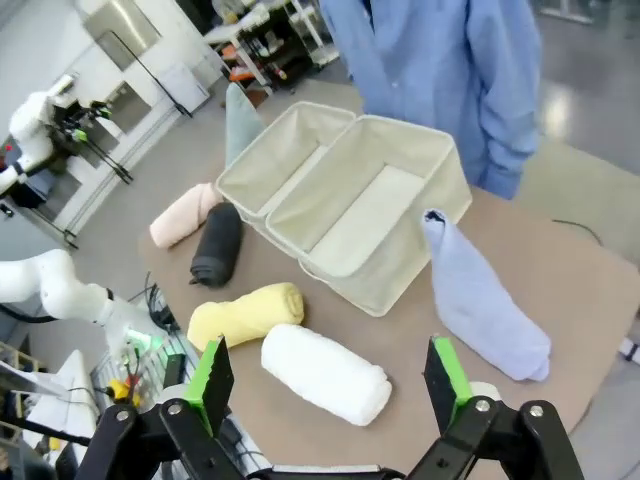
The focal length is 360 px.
Input: In three-dimensional space, how far apart are pixel x=70, y=177 and pixel x=38, y=306? In metres, please. Number only.
Output: 1.59
Input: Which is at less depth: pixel x=70, y=177 or pixel x=284, y=153?
Output: pixel x=284, y=153
Input: From this vantage point, how far off is pixel x=38, y=306? In metres, please. Number only.
Output: 3.35
Input: Depth estimate for pixel x=70, y=49, please. In metres, please. Number only.
Output: 2.90
Input: What is the depth value of pixel x=173, y=265? In metres, please. Number only.
Output: 0.91
